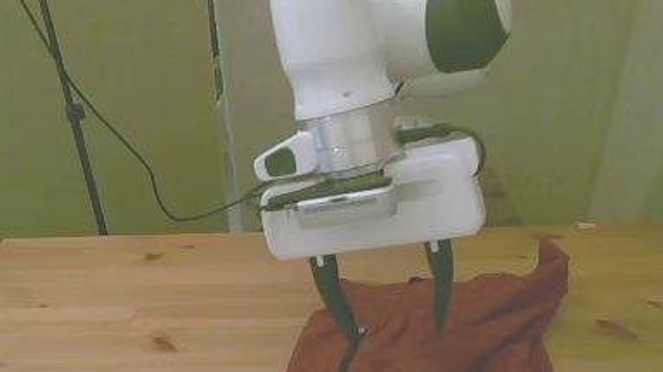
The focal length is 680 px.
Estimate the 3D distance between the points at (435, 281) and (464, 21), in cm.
21.9
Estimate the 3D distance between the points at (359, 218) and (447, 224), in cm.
7.8
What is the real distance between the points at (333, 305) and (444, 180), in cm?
16.5
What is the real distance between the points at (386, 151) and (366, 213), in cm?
6.2
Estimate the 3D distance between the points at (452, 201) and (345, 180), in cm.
9.2
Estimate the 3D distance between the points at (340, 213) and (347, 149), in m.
0.070
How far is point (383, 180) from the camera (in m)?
0.587
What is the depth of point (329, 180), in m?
0.596
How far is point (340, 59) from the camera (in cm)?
53.7
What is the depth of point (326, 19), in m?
0.527
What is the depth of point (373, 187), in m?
0.595
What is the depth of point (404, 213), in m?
0.593
